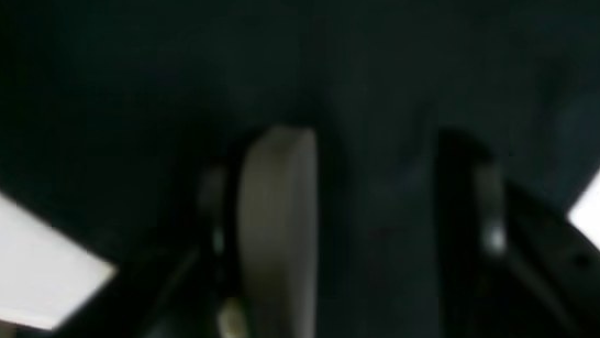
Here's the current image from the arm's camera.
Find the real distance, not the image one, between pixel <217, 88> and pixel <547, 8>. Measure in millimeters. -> 90
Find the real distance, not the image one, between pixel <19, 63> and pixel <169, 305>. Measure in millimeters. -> 102
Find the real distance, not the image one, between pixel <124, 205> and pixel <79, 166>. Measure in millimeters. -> 14
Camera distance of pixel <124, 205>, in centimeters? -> 15.9
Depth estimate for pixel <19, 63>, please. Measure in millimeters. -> 156
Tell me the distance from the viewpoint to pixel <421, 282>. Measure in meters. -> 0.161
